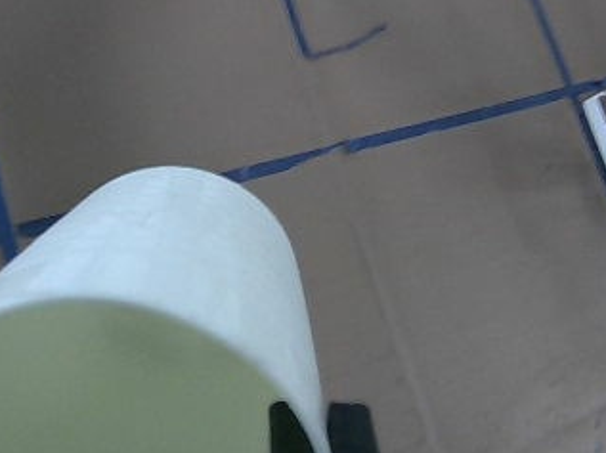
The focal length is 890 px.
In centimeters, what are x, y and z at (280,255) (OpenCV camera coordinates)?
(-0.5, 0.6, 19.8)

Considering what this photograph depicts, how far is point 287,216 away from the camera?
0.62 metres

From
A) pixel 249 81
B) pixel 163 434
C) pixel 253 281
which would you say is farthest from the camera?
pixel 249 81

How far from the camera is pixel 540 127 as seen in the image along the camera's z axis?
2.446ft

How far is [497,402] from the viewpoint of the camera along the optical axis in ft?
2.17

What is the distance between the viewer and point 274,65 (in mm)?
648

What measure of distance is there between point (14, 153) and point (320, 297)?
226 millimetres

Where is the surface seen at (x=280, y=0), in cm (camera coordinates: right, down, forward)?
(-1.7, -17.2, 66.3)

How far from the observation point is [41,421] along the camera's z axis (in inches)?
7.70

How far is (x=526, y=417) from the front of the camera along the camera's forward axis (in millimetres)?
668

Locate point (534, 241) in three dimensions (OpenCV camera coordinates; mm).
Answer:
(182, 11, 712)

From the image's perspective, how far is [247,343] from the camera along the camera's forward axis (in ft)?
0.47

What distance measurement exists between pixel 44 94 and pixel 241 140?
0.14 m

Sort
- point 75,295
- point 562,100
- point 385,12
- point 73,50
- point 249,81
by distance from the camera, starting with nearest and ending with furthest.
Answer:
point 75,295 < point 73,50 < point 249,81 < point 385,12 < point 562,100

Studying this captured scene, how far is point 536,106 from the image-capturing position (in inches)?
29.55

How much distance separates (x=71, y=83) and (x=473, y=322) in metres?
0.34

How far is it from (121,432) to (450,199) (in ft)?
1.68

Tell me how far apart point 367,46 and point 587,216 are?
23.2cm

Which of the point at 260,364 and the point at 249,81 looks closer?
the point at 260,364

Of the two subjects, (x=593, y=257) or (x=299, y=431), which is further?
(x=593, y=257)

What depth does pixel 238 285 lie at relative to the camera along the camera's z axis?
0.16 m

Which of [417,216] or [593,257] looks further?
[593,257]

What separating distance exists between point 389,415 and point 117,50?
310mm
